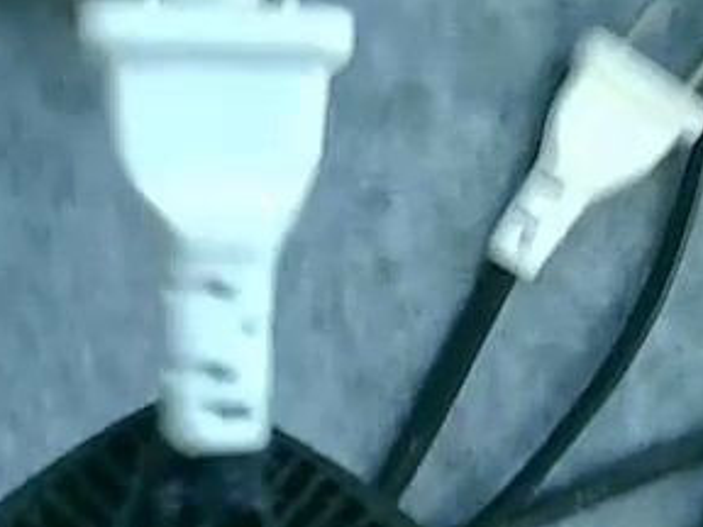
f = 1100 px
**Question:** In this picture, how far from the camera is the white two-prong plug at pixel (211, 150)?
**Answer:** 4.2 in

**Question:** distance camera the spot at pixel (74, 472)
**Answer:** 4.3 in

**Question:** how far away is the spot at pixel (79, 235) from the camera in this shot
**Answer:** 7.0 in

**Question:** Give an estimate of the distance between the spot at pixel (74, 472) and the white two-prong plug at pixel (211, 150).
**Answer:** 1.4 in

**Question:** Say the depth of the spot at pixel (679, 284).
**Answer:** 7.4 in

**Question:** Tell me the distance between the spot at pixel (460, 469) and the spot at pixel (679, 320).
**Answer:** 1.7 in

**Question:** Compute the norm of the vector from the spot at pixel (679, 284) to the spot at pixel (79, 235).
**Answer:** 3.9 in

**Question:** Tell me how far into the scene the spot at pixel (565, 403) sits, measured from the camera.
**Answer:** 7.4 in

